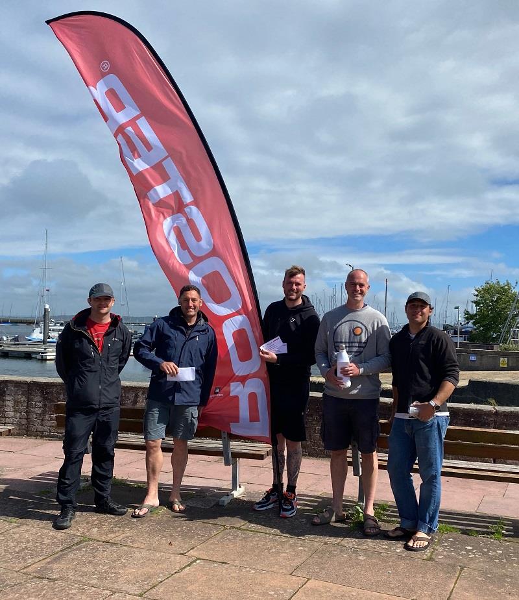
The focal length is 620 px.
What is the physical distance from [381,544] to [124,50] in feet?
15.8

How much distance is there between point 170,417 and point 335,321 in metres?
1.69

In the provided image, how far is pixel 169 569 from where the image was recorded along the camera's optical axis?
403 centimetres

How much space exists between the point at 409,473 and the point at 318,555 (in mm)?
962

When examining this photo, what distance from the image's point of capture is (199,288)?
5.62 metres

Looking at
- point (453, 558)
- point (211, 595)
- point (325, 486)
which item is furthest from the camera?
point (325, 486)

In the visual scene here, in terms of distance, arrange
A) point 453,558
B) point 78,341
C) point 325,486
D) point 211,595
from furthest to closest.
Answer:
point 325,486
point 78,341
point 453,558
point 211,595

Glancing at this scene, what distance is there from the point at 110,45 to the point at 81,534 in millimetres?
4304

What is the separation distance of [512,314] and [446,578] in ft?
192

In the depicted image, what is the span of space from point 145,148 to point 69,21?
1.51 metres

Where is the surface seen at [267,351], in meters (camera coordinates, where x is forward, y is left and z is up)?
(5.26, -0.07, -0.44)

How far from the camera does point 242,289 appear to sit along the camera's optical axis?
562 cm

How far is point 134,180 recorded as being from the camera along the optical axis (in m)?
5.73

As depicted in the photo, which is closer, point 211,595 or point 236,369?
point 211,595

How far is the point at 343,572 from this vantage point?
4047 mm

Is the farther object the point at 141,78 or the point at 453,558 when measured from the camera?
the point at 141,78

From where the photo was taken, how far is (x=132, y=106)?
18.8ft

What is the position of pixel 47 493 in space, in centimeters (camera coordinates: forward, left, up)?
(588, 201, -183)

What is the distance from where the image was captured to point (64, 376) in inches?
212

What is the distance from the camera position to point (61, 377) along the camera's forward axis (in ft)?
17.7

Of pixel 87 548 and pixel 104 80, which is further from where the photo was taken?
pixel 104 80

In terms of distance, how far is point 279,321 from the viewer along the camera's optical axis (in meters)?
5.48

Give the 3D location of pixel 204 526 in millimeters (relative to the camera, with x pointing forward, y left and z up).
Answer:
(4902, 434, -1795)
